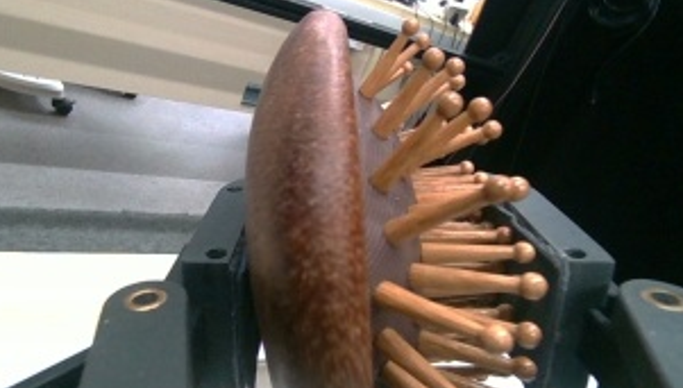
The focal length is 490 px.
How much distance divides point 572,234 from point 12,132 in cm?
171.7

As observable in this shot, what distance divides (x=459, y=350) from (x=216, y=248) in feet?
0.15

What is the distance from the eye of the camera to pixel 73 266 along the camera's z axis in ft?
1.08

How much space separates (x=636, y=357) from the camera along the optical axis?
0.216ft

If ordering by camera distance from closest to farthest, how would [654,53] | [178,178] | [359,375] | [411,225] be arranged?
[359,375], [411,225], [654,53], [178,178]

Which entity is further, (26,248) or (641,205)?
(641,205)

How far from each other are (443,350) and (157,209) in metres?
1.44

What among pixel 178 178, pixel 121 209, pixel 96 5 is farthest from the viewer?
pixel 178 178

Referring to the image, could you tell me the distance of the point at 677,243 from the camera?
1180 mm

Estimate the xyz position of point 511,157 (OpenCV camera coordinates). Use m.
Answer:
(0.477, -0.103, 1.403)

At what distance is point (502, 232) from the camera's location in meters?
0.09

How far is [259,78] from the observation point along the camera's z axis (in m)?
1.37

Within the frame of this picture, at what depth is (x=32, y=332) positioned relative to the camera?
0.27 m

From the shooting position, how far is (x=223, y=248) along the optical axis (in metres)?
0.08

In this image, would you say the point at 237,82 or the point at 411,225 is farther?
the point at 237,82

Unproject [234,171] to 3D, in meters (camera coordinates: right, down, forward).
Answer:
(-0.385, -0.082, 1.758)

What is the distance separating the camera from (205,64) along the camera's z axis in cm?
127.6

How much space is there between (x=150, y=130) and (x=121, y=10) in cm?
71.3

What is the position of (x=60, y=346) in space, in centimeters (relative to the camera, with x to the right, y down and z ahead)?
(-15.3, 8.3, 26.1)

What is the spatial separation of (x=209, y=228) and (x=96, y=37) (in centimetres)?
123.4

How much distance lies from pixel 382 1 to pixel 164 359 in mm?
1460

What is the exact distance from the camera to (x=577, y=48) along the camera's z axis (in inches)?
50.23

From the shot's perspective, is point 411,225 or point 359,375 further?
point 411,225
